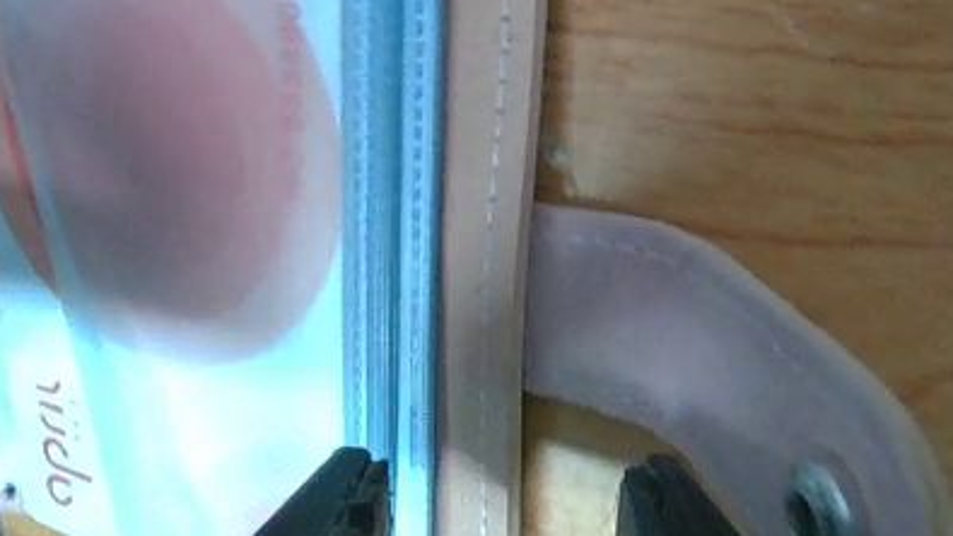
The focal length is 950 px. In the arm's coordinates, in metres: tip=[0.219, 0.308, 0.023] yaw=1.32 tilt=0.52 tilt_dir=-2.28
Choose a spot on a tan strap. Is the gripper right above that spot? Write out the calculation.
Tan strap: pixel (753, 404)
Spot straight below the gripper: (557, 440)
Error right in the image ≈ 0.022 m
Error up in the image ≈ 0.012 m
Image right, in the arm's axes = (cos(yaw), sin(yaw)) = (cos(1.32), sin(1.32)) = (0.248, 0.969)
Image up, in the arm's axes = (-sin(yaw), cos(yaw)) = (-0.969, 0.248)
Move = error right × image right + error up × image up = 0.022 × (0.248, 0.969) + 0.012 × (-0.969, 0.248) = (-0.006, 0.024) m
Goal = tip + move = (0.219, 0.308) + (-0.006, 0.024) = (0.213, 0.332) m
Distance to move = √((-0.006)² + 0.024²) = 0.025 m
Lined up (within 0.02 m)? 0.025 ≥ 0.02, so no
